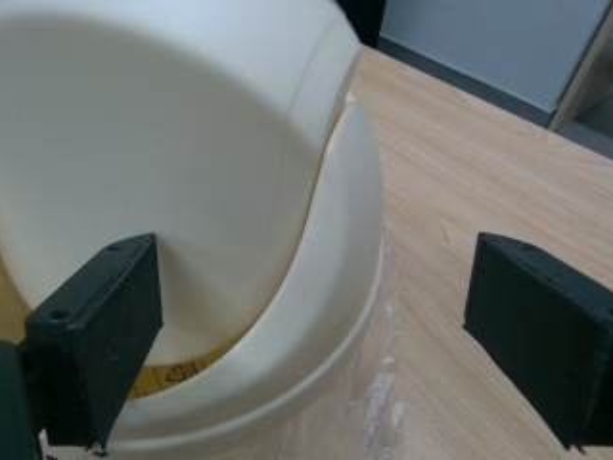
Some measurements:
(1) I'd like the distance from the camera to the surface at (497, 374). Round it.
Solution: ~24cm.
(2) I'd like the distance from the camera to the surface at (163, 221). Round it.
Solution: ~9cm.
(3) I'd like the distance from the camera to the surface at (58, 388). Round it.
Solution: ~6cm.
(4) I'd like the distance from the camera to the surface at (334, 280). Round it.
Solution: ~9cm.
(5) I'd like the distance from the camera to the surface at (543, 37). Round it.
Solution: ~132cm.
